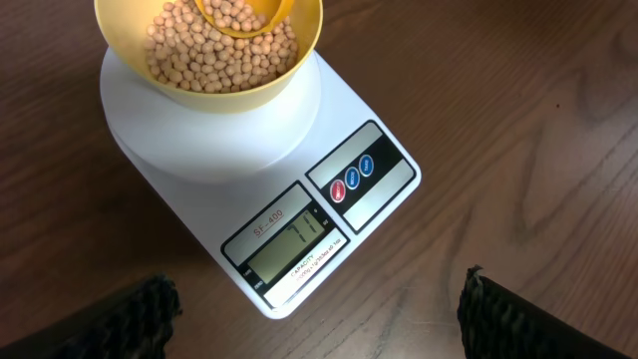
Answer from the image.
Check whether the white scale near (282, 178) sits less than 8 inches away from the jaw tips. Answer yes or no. yes
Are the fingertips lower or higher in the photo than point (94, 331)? higher
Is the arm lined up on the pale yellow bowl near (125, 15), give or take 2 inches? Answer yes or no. no
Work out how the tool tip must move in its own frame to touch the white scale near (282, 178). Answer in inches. 1.0 inches left / 0.9 inches down / 5.0 inches forward
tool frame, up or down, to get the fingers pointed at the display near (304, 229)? down
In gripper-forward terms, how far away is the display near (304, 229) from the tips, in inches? 4.3 inches
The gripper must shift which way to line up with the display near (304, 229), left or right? left
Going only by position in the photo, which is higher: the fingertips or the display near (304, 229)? the display near (304, 229)
